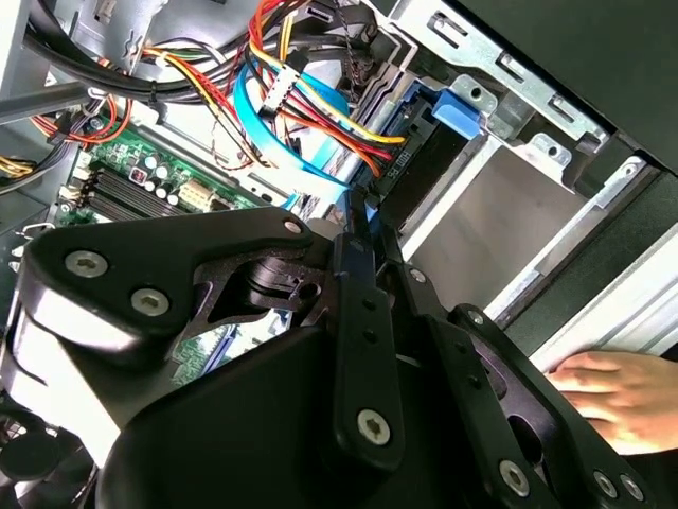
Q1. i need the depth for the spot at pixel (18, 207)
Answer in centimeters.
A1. Maybe 30.4 centimeters.

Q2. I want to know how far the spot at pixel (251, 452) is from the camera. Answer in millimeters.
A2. About 60 millimeters from the camera.

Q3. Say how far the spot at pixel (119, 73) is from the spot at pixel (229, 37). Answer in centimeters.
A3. Estimated: 7.9 centimeters.

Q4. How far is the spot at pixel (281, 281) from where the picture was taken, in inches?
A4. Around 4.4 inches.

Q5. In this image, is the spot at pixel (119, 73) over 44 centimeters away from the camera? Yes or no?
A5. no

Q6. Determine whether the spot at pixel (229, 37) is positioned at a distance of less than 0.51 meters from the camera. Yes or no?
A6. yes

